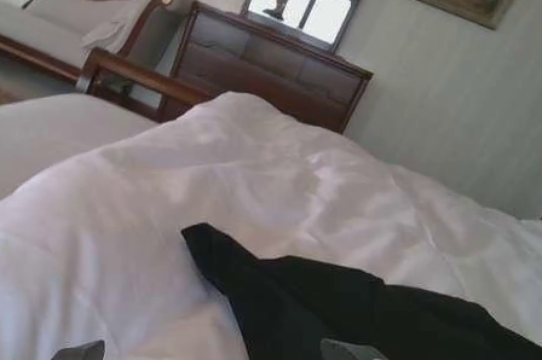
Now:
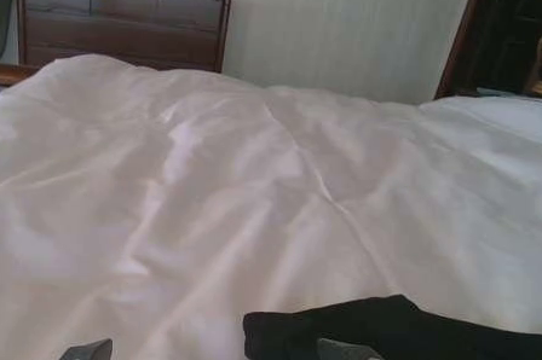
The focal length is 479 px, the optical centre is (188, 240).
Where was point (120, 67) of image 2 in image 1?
[274, 111]
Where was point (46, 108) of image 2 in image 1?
[235, 126]
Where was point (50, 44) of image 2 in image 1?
[199, 73]
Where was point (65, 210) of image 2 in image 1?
[264, 192]
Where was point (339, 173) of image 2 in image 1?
[443, 236]
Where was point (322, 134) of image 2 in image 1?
[432, 209]
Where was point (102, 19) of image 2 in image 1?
[250, 66]
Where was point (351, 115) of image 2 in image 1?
[458, 204]
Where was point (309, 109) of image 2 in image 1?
[423, 189]
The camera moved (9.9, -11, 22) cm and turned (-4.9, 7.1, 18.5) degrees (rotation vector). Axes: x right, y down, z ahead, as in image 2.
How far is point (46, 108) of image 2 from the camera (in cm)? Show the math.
In image 1: (235, 126)
Lens distortion: small
Without the rotation = (235, 126) rotated by (4.9, -7.1, -18.5) degrees = (131, 83)
Disparity in x = 131 − 46 = 85 px
Pixels from centre = 131 − 188 = -57 px
Depth = (focal length × move right − pixels from centre × move ahead) ÷ disparity = (479 × 9.9 − (-57) × 22) ÷ 85 = (4742.1 − (-1254)) ÷ 85 = 5996.1 ÷ 85 = 70.5 cm
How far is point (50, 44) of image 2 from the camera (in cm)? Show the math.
In image 1: (199, 73)
Lens distortion: small
Without the rotation = (199, 73) rotated by (4.9, -7.1, -18.5) degrees = (77, 39)
Disparity in x = 77 − 50 = 27 px
Pixels from centre = 77 − 188 = -111 px
Depth = (focal length × move right − pixels from centre × move ahead) ÷ disparity = (479 × 9.9 − (-111) × 22) ÷ 27 = (4742.1 − (-2442)) ÷ 27 = 7184.1 ÷ 27 = 266.1 cm
